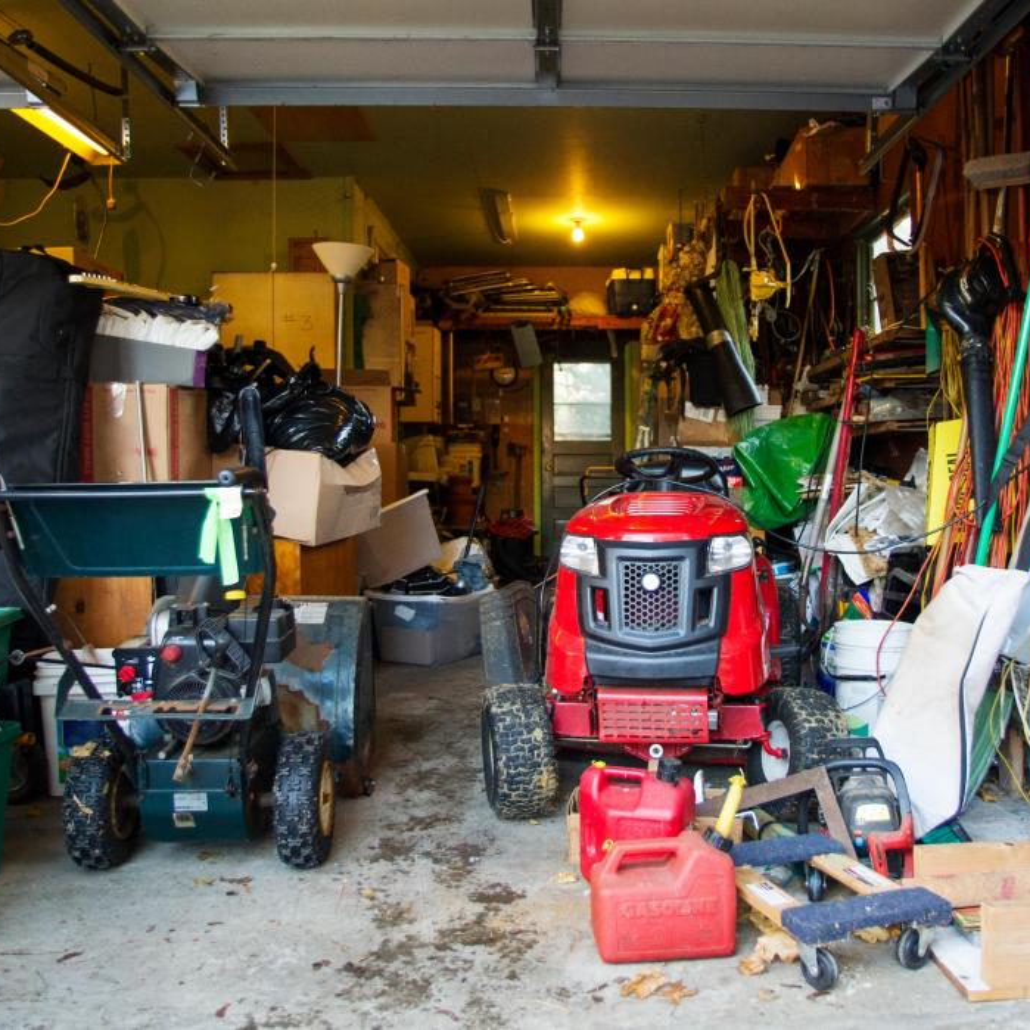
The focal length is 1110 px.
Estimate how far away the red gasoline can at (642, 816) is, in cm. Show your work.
Edges: (575, 810), (695, 810)
Actual size ≈ 28.8 cm
Apparent size = 695 − 575 = 120 px
Depth = focal length × actual size / apparent size = 1110 × 28.8 / 120 = 266.4 cm
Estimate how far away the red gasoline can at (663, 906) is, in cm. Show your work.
Edges: (589, 895), (737, 895)
Actual size ≈ 30.9 cm
Apparent size = 737 − 589 = 148 px
Depth = focal length × actual size / apparent size = 1110 × 30.9 / 148 = 231.8 cm
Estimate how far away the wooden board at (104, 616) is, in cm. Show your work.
Edges: (54, 598), (154, 598)
Actual size ≈ 39.0 cm
Apparent size = 154 − 54 = 100 px
Depth = focal length × actual size / apparent size = 1110 × 39.0 / 100 = 432.9 cm
